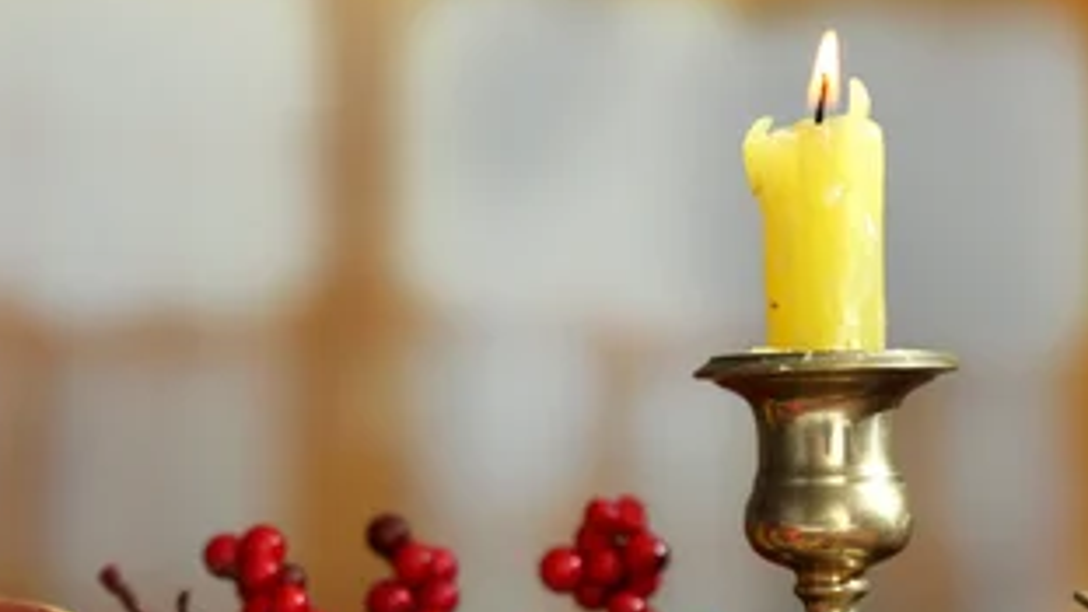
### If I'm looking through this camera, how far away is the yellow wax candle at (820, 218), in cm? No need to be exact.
67

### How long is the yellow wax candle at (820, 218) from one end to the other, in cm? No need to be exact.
6

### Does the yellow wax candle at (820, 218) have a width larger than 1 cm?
Yes.

